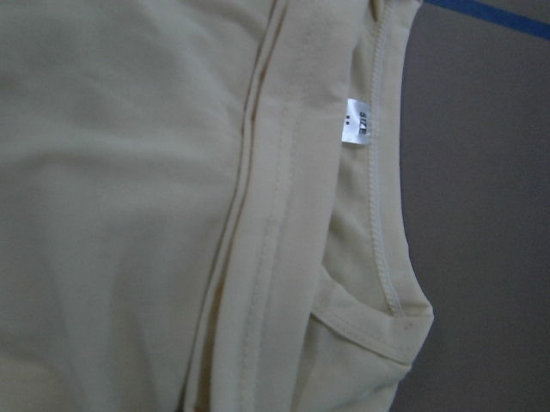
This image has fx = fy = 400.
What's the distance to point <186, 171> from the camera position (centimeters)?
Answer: 14.1 centimeters
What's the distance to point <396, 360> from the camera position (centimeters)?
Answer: 16.0 centimeters
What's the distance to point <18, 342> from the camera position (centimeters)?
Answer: 12.2 centimeters
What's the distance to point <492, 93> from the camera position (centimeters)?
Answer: 20.7 centimeters
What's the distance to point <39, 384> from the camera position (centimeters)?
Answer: 12.4 centimeters
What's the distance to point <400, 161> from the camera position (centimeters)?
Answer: 18.4 centimeters
